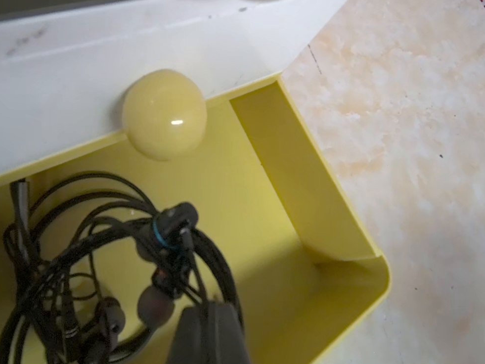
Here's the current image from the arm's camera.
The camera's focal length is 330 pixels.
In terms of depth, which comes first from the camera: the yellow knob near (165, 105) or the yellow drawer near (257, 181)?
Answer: The yellow knob.
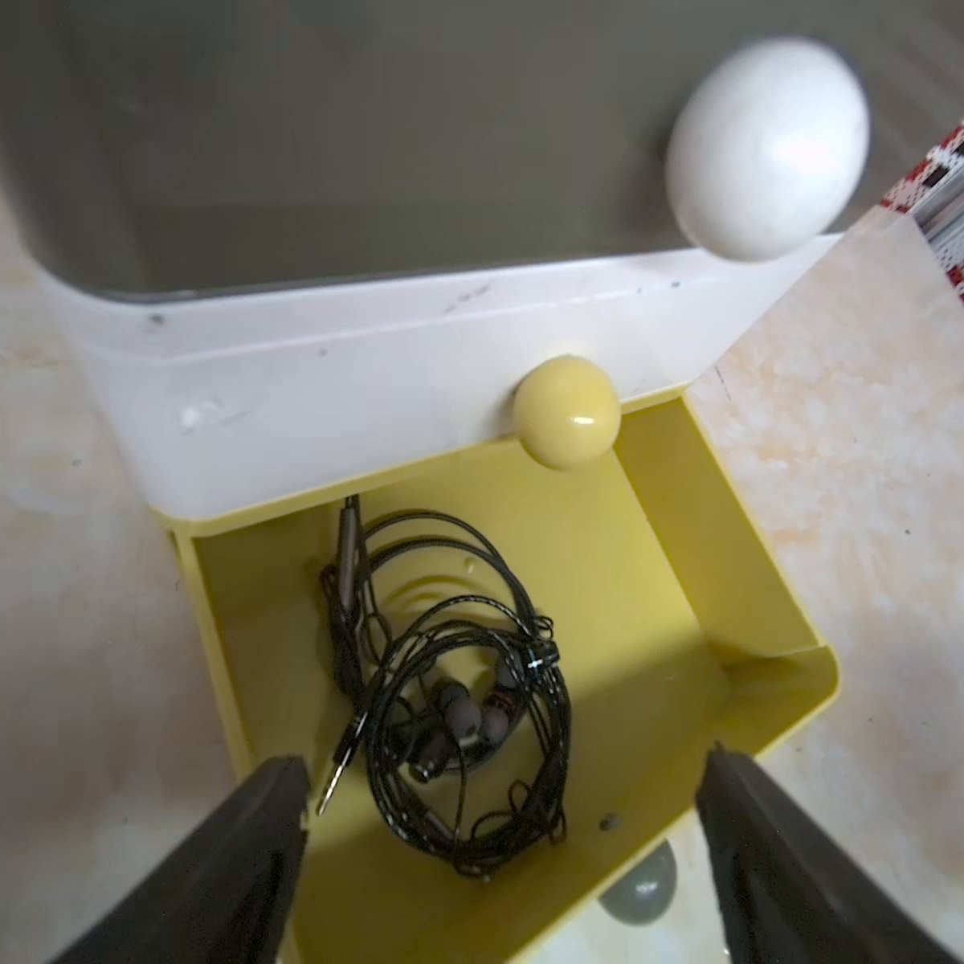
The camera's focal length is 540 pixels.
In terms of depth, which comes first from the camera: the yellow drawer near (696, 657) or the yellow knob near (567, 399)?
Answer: The yellow knob.
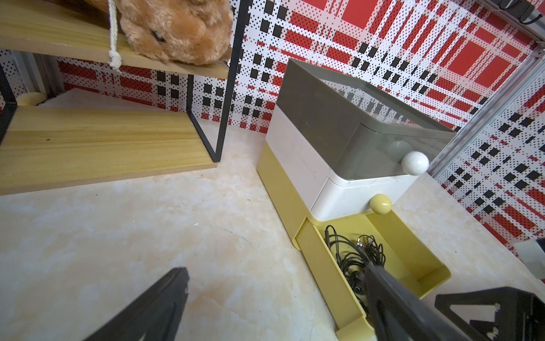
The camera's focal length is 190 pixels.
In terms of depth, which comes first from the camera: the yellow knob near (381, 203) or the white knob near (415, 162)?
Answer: The white knob.
